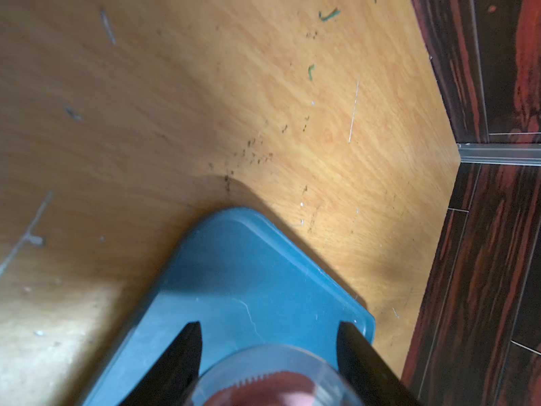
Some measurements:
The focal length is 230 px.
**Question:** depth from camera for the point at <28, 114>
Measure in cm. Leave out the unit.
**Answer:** 7.6

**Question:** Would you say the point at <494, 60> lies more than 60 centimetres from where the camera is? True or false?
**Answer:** false

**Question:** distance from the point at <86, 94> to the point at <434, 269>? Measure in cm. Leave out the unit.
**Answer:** 68.5

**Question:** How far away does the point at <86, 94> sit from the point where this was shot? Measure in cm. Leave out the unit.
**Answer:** 8.5

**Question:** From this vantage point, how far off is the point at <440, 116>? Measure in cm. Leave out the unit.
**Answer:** 39.3

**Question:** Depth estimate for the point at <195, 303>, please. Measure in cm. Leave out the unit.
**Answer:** 12.9

